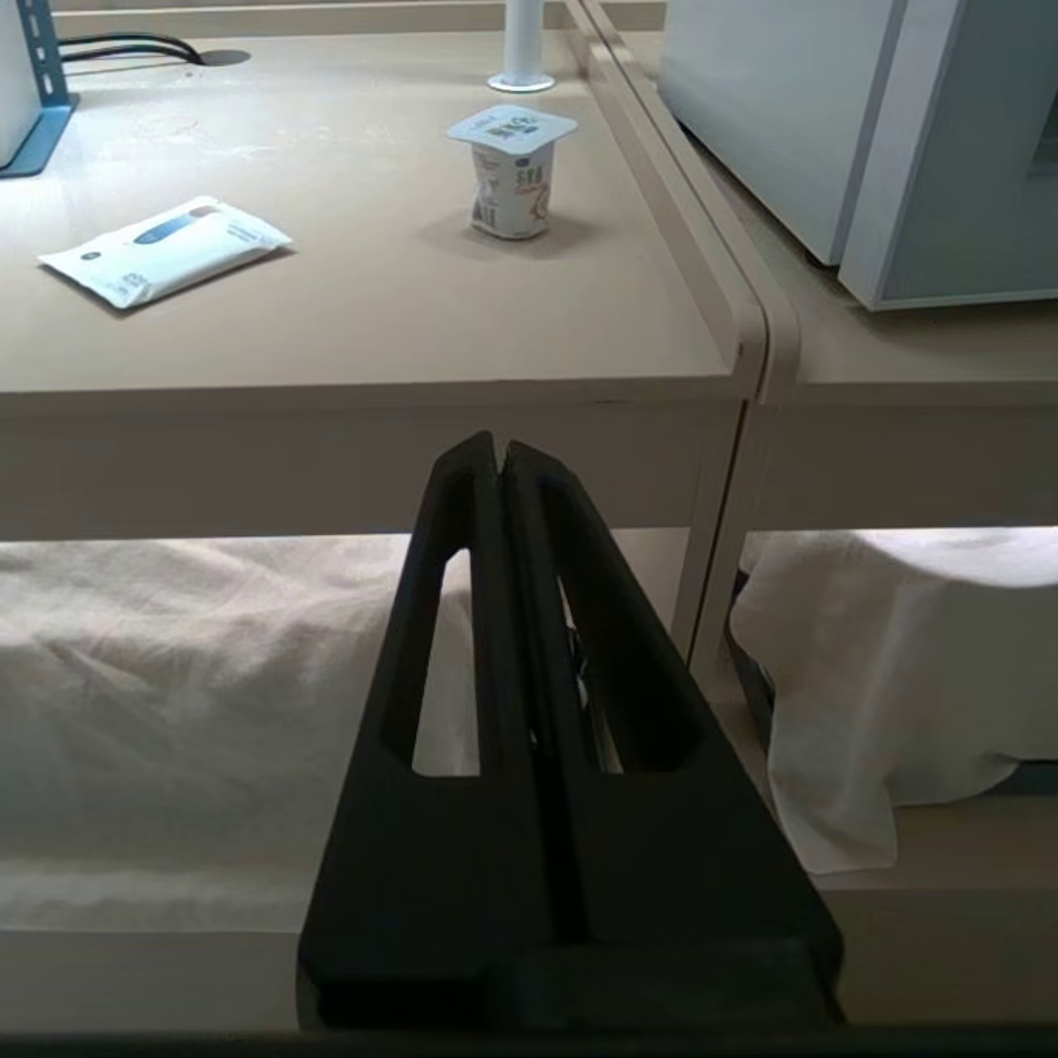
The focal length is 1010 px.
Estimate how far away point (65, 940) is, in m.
0.831
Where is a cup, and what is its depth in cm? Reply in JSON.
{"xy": [511, 134], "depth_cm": 59.1}
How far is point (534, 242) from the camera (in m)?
0.616
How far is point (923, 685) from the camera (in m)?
0.781
